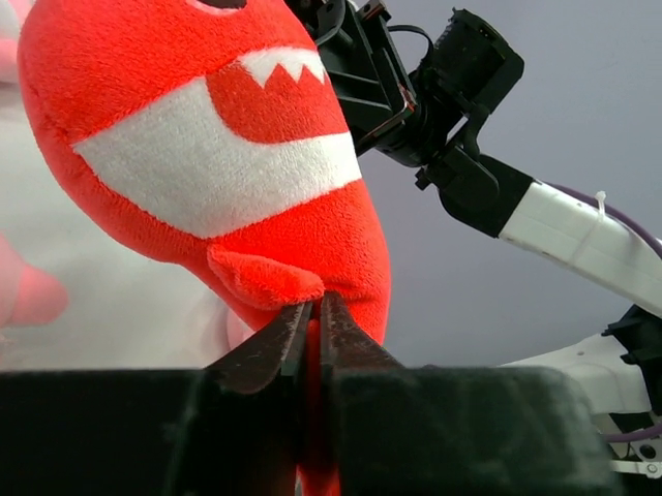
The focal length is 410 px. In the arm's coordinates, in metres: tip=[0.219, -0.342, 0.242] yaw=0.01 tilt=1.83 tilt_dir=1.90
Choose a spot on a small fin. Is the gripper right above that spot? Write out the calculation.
Small fin: at (266, 277)
Spot straight below the gripper: (318, 297)
Offset right in the picture ≈ -0.023 m
Offset up in the picture ≈ -0.014 m (as if seen from straight overhead; perspective puts the point's pixel above the landing spot)
Picture right, in the arm's axes = (cos(yaw), sin(yaw)) = (cos(0.01), sin(0.01)) = (1.000, 0.010)
Picture up, in the arm's axes = (-sin(yaw), cos(yaw)) = (-0.010, 1.000)
Move = offset right * picture right + offset up * picture up = -0.023 * (1.000, 0.010) + (-0.014) * (-0.010, 1.000) = (-0.023, -0.014) m
Target = tip + move = (0.219, -0.342) + (-0.023, -0.014) = (0.196, -0.356) m
Distance to move = sqrt((-0.023)^2 + (-0.014)^2) = 0.027 m
Lined up (within 0.02 m)? 0.027 >= 0.02, so no
